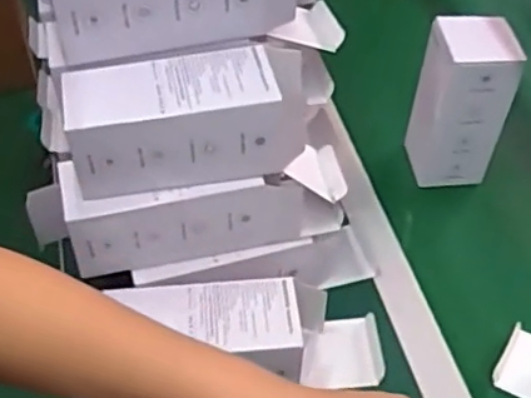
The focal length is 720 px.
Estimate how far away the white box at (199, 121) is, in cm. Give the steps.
Endpoints: (64, 135), (306, 100)
Physical span ≈ 19.5 cm
Span in the image = √((306 − 64)² + (135 − 100)²) = 245 px
Depth = focal length × physical span / span in the image = 720 × 19.5 / 245 = 57.3 cm
